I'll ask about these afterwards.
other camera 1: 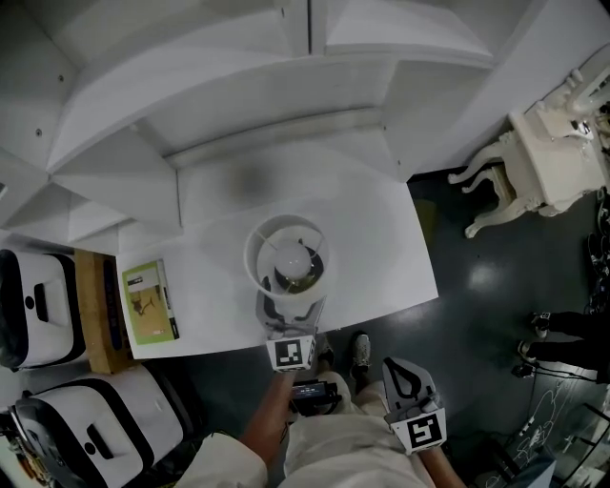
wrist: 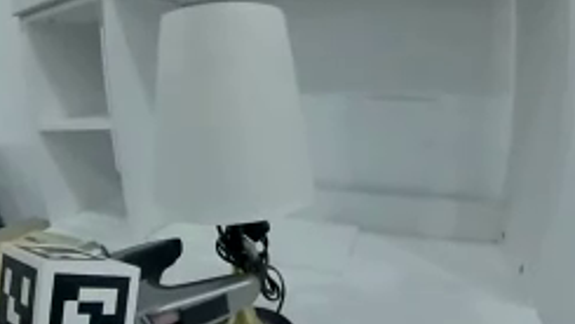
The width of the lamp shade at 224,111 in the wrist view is 4.9 inches.
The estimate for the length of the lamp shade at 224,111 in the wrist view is 6.9 inches.
